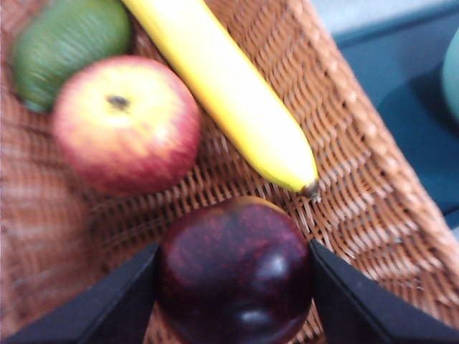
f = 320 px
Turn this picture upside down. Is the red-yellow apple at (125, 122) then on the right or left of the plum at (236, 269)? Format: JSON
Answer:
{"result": "right"}
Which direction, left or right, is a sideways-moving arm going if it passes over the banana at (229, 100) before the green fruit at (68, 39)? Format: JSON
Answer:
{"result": "left"}
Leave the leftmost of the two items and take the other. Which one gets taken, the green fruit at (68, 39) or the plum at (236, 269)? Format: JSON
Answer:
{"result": "the plum"}
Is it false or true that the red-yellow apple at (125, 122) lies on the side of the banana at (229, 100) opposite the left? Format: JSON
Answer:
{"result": "false"}
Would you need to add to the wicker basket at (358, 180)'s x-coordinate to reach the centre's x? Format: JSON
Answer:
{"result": "no"}
